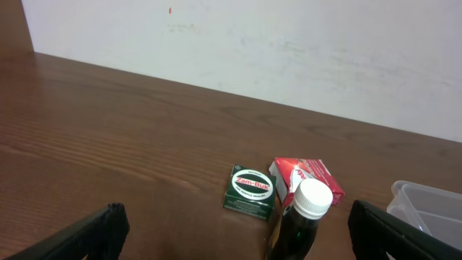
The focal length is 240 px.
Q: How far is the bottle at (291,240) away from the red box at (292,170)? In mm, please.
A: Measured in 3D, the distance from the bottle at (291,240) to the red box at (292,170) is 139 millimeters.
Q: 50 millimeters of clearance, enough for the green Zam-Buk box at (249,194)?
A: No.
